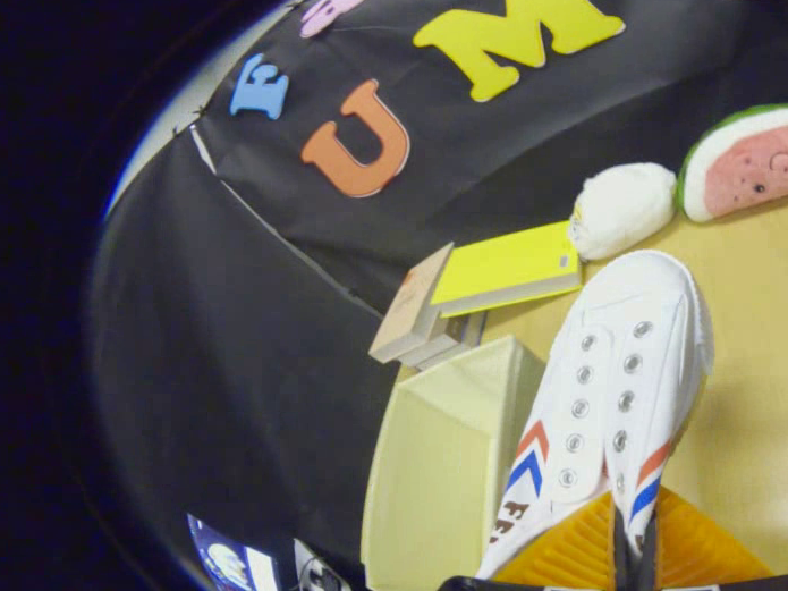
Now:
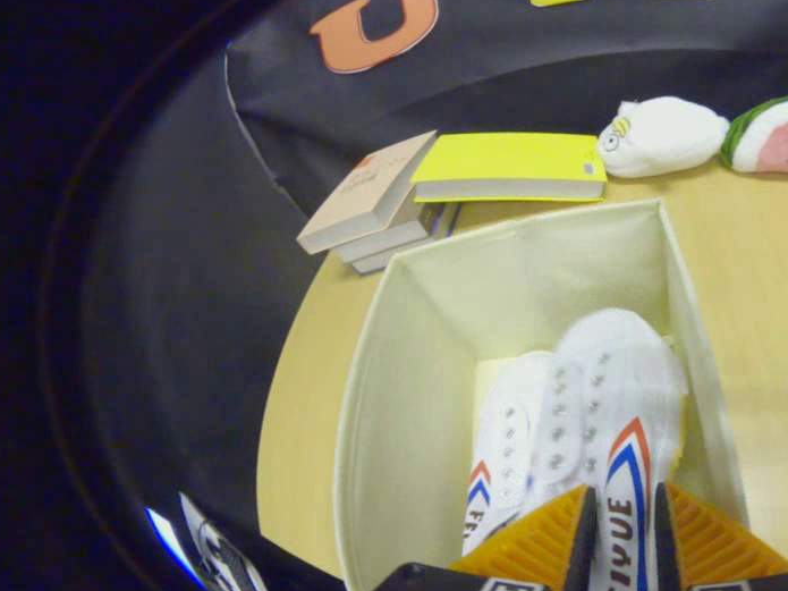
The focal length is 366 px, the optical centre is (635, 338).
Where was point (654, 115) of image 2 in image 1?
[599, 194]
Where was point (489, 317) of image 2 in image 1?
[482, 413]
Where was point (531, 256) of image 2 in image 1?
[478, 377]
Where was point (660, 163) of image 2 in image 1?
[622, 238]
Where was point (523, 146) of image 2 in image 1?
[515, 249]
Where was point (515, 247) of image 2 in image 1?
[465, 373]
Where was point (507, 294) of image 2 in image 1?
[482, 399]
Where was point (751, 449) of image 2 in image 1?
hidden
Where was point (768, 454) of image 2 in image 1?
hidden
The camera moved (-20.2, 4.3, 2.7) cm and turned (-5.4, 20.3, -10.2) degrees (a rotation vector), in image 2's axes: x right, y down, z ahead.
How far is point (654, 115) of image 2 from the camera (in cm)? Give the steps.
Match in image 1: (599, 194)
Lens distortion: too large to triangulate
Estimated depth ≈ 41.1 cm
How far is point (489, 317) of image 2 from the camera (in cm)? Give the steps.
Match in image 1: (482, 413)
Lens distortion: too large to triangulate
Estimated depth ≈ 29.0 cm
